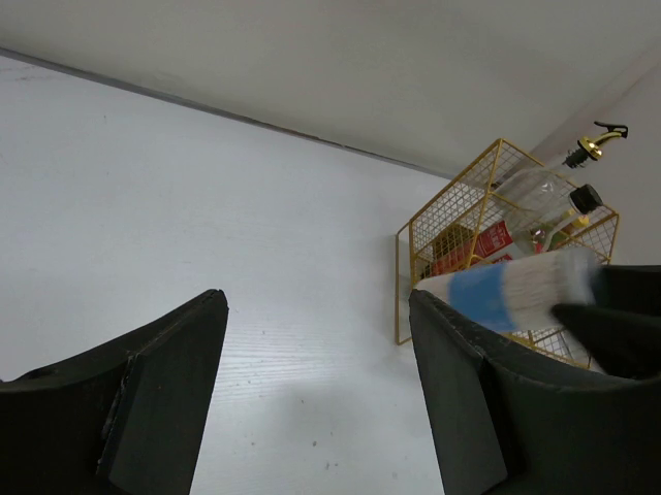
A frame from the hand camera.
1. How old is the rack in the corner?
Can't tell its age from a photo.
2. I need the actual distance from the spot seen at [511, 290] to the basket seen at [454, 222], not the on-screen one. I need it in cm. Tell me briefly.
I'd say 28.6 cm.
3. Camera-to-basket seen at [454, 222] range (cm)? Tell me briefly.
Around 57.6 cm.
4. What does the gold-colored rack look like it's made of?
It looks like metal wire with a gold finish.
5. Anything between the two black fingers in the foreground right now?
No, nothing
